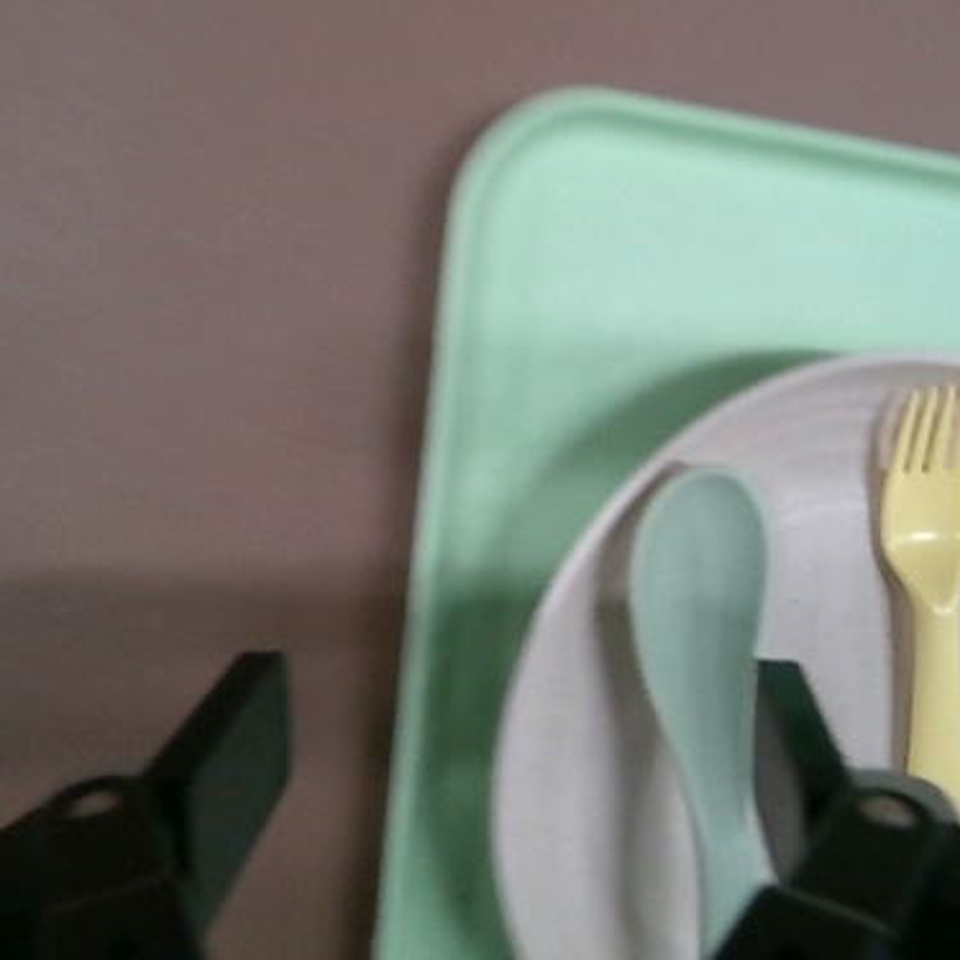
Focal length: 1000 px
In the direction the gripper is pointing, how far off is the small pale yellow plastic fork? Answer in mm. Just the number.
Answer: 92
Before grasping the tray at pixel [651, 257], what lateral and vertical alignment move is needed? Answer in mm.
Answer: right: 27 and up: 79
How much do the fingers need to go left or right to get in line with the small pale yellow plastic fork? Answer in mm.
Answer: right: 98
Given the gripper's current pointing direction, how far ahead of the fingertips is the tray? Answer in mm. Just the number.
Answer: 88
